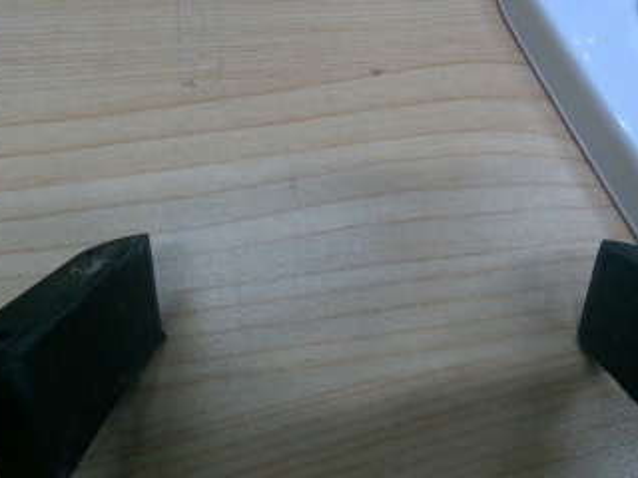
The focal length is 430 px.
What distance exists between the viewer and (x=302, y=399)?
0.297 ft

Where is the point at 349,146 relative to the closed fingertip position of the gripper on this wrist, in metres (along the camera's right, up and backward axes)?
(-0.004, 0.033, -0.003)

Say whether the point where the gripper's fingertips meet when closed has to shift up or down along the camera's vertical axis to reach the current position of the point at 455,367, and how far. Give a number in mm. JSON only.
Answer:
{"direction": "down", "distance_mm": 20}

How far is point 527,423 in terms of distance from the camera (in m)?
0.09

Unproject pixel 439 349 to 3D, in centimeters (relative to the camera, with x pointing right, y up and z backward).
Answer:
(2.6, -2.4, -9.4)

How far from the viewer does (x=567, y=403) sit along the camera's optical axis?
89 millimetres

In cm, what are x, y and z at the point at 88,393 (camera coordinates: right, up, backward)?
(-3.4, -2.3, -6.5)

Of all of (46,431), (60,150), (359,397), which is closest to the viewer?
(46,431)

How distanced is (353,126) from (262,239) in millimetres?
41

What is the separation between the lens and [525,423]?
8.7cm

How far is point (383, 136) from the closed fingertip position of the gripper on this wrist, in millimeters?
36

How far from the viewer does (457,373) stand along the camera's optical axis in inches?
3.62

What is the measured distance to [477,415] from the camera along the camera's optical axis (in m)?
0.09

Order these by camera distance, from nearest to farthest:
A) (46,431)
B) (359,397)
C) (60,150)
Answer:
(46,431) → (359,397) → (60,150)

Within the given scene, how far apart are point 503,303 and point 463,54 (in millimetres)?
78

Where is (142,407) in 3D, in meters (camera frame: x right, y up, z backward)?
(-0.037, -0.035, -0.090)

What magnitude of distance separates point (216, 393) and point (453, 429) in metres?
0.05

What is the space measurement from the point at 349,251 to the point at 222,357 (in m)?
0.04

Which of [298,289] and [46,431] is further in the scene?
[298,289]

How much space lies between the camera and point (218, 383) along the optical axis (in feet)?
0.30

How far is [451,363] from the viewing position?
0.09 meters

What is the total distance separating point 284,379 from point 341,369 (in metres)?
0.01

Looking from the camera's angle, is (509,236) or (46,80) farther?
(46,80)

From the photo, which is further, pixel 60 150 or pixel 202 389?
pixel 60 150

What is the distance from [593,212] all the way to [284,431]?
0.09 metres

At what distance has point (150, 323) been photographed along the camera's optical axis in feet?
0.26

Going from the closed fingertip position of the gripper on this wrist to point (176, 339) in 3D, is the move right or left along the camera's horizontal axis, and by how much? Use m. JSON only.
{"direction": "left", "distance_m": 0.044}
